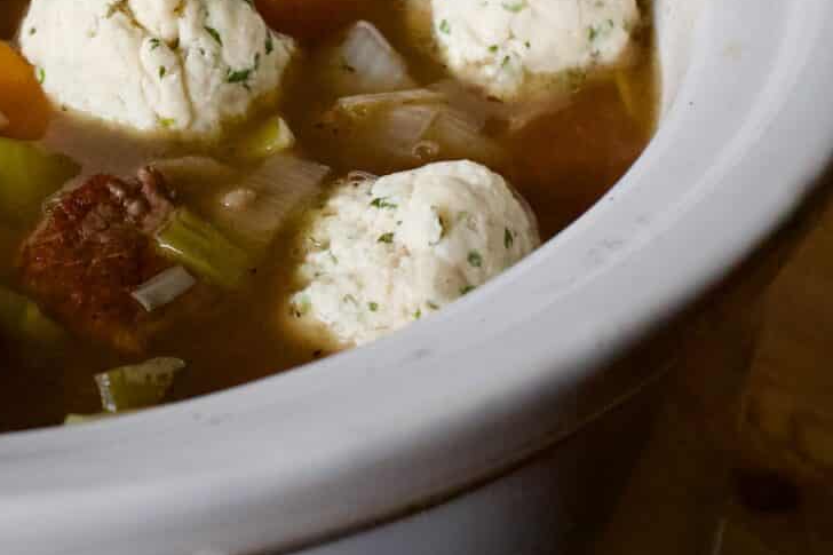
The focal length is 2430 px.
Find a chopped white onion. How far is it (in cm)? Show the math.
Position in the image: (413, 126)
Edges: (323, 119), (498, 144)
Size in pixels = sqrt((498 - 323)^2 + (144 - 119)^2) = 177 px
Physical size: about 3.1 cm
Distance = focal length * physical size / size in pixels = 2430 * 3.1 / 177 = 42.6 cm
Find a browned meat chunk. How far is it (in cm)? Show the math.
Position in the image: (97, 255)
Edges: (79, 332), (120, 180)
Size in pixels = sqrt((120 - 79)^2 + (332 - 180)^2) = 157 px
Physical size: about 2.6 cm
Distance = focal length * physical size / size in pixels = 2430 * 2.6 / 157 = 40.2 cm
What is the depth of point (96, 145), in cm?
42.0
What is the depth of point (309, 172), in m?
0.416
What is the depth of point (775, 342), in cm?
47.8
